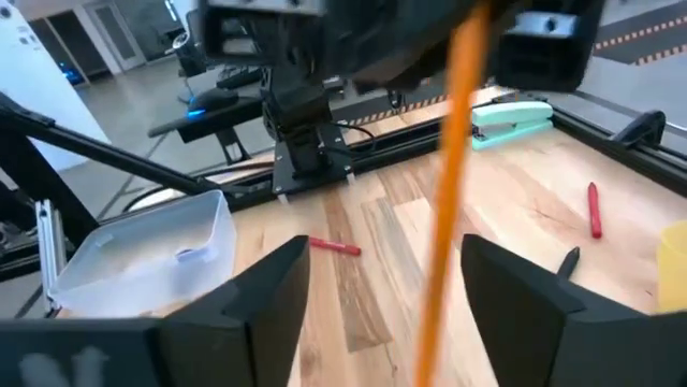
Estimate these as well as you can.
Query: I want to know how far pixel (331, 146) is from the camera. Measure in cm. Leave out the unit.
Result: 57.0
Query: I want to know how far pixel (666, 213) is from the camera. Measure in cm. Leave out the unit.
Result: 33.4
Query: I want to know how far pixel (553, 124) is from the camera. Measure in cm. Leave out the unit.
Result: 50.7
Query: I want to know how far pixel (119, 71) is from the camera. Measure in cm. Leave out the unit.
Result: 476.2
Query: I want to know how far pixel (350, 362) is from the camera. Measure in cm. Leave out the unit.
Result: 29.3
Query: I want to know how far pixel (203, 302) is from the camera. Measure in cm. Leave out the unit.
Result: 6.6
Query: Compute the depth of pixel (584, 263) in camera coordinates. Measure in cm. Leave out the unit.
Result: 31.3
